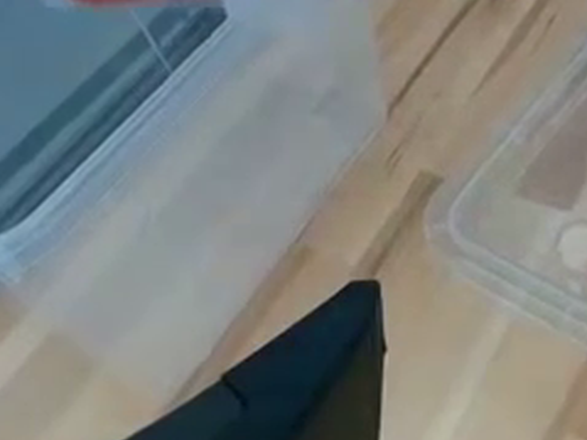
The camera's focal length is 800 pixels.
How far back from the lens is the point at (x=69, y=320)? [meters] It's 0.332 m away.
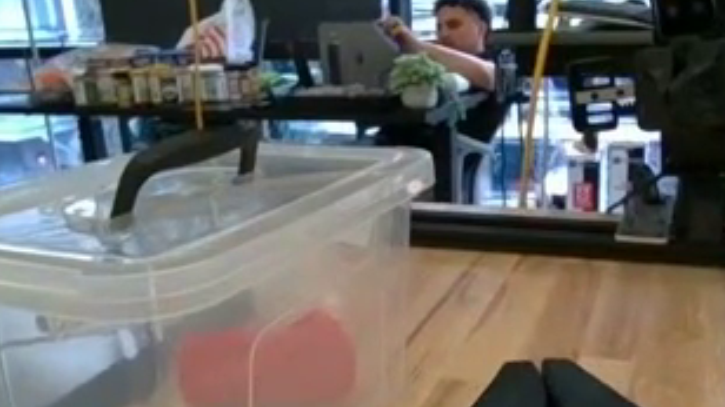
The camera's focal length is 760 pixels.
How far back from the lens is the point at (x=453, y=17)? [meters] It's 2.736 m away.
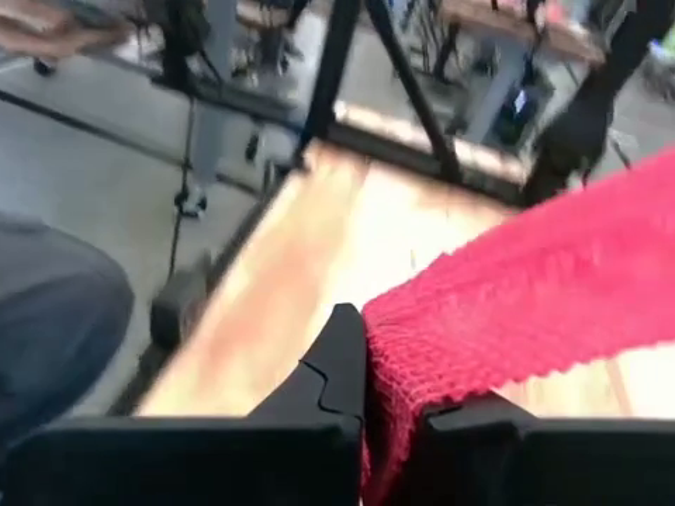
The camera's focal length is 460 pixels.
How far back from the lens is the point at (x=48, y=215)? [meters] It's 1.484 m away.
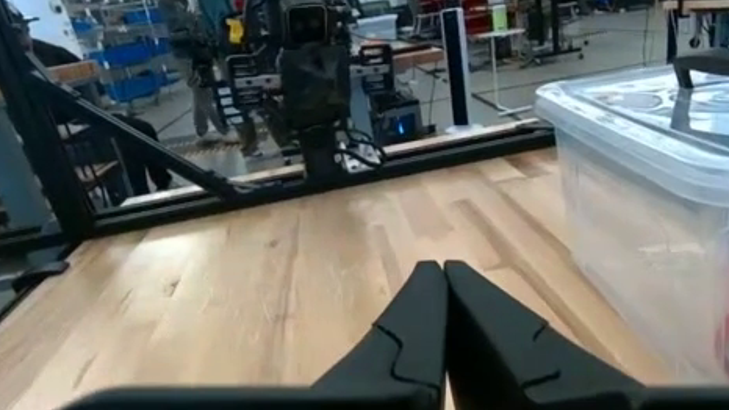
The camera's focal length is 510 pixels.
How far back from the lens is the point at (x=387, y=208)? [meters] It's 0.640 m away.
